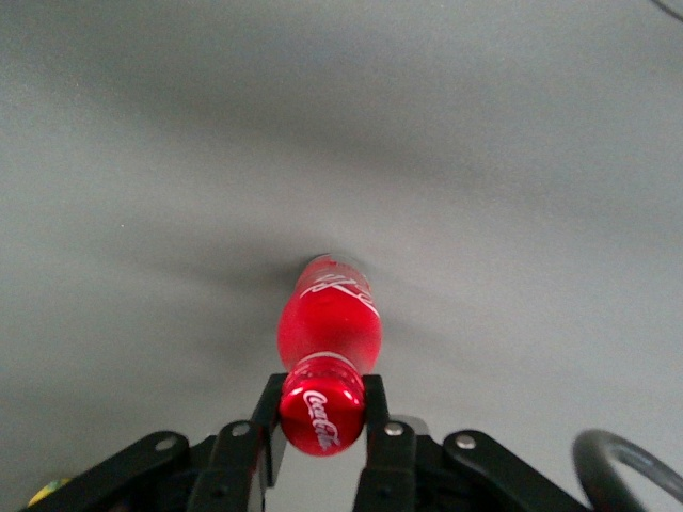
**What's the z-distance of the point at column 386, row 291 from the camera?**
About 31.0 cm from the camera.

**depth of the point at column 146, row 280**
The point at column 146, row 280 sits about 29.9 cm away.

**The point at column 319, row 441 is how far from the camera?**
The depth is 12.7 cm.

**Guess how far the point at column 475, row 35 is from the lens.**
Roughly 28.5 cm.

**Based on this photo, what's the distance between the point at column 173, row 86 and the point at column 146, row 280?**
They're about 13.8 cm apart.

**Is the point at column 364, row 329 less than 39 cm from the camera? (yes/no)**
Yes

